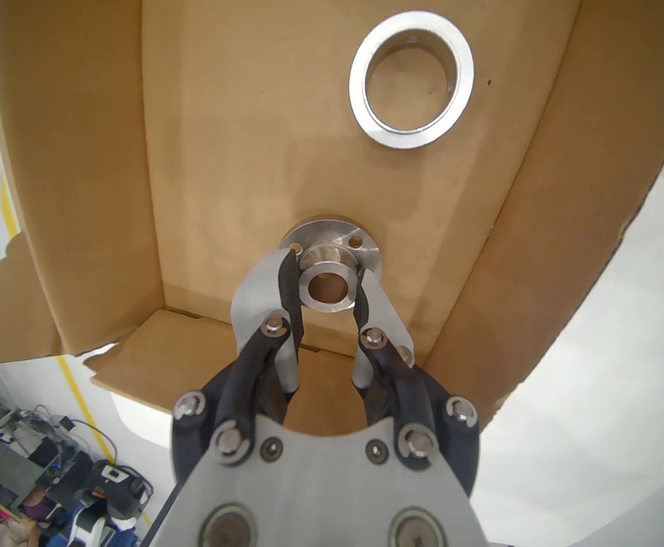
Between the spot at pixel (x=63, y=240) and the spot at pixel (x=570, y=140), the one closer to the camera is the spot at pixel (x=570, y=140).
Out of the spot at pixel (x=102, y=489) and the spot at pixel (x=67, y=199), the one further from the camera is the spot at pixel (x=102, y=489).
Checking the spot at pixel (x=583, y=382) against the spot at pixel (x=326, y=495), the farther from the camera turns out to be the spot at pixel (x=583, y=382).
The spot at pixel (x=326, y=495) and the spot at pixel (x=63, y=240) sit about 169 mm from each other.
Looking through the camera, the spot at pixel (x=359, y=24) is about 100 mm away.
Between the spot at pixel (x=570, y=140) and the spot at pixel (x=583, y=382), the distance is 167 mm.
